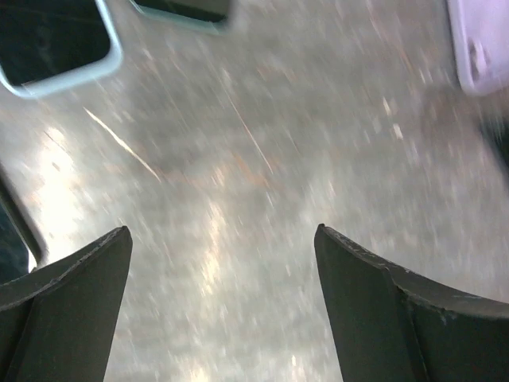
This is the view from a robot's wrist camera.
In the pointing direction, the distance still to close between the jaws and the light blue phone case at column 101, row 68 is 12 centimetres.
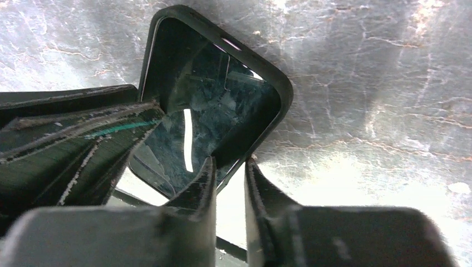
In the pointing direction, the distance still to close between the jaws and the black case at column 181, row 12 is 3 centimetres.
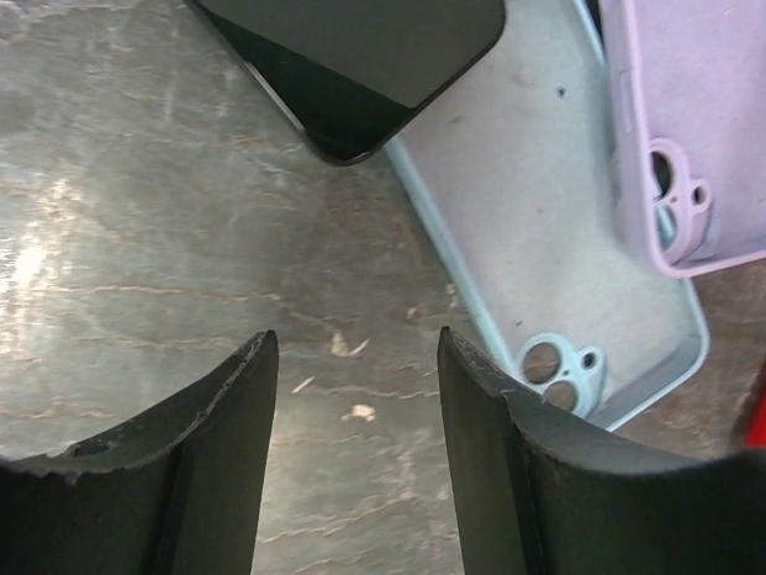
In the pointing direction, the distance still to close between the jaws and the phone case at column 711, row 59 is 9 centimetres.
